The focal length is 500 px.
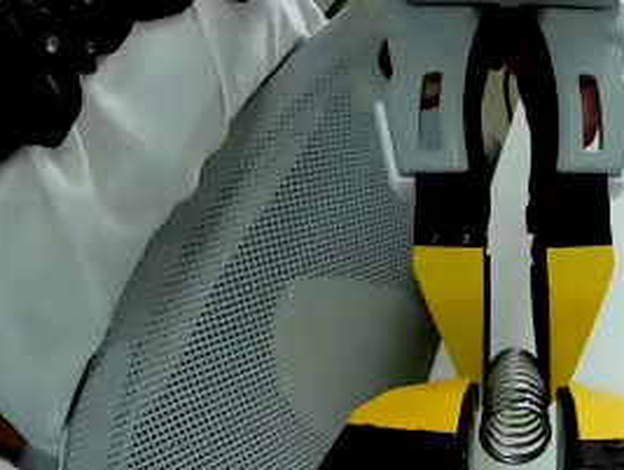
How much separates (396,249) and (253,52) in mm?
161

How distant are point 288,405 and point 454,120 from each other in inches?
8.13

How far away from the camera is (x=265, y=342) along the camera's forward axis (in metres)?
0.283

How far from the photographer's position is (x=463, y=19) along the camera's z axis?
0.143m

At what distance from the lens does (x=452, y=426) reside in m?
0.090

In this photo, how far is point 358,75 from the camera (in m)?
0.307

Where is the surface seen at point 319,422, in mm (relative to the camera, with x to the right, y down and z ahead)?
(-3, 113, 292)

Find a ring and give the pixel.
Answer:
(515, 408)

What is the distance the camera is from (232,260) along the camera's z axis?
10.91 inches

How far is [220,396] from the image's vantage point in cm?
26.3

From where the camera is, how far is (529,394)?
0.110 meters

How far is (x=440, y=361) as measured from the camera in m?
0.296

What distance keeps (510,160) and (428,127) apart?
229 millimetres

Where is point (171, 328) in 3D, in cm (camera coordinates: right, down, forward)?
(-7.6, 4.9, 25.2)

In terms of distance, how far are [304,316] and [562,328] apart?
7.57 inches

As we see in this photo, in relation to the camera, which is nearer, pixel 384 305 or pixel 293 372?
pixel 293 372

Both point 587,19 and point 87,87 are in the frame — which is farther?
point 87,87

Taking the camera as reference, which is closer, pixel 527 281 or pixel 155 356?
pixel 155 356
